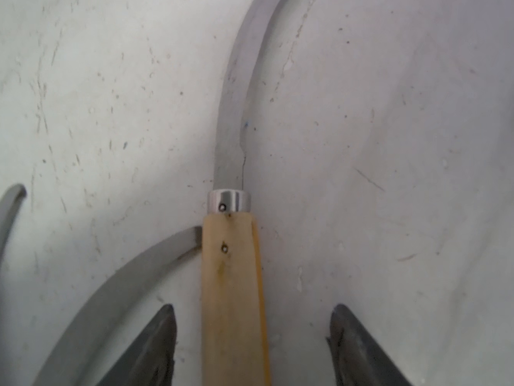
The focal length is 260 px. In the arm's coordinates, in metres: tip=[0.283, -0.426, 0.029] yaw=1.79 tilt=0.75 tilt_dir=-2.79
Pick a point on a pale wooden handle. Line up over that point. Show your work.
Pale wooden handle: pixel (237, 382)
Spot straight below the gripper: (258, 319)
Error right in the picture: about -0.005 m
Error up in the picture: about -0.014 m
Picture right, in the arm's axes = (cos(yaw), sin(yaw)) = (cos(1.79), sin(1.79)) = (-0.217, 0.976)
Picture up, in the arm's axes = (-sin(yaw), cos(yaw)) = (-0.976, -0.217)
Move = error right * picture right + error up * picture up = -0.005 * (-0.217, 0.976) + (-0.014) * (-0.976, -0.217) = (0.015, -0.002) m
Goal = tip + move = (0.283, -0.426) + (0.015, -0.002) = (0.298, -0.428) m
Length of the move = sqrt(0.015^2 + (-0.002)^2) = 0.015 m
Lined up to begin with (within 0.02 m)? 0.015 < 0.02, so yes
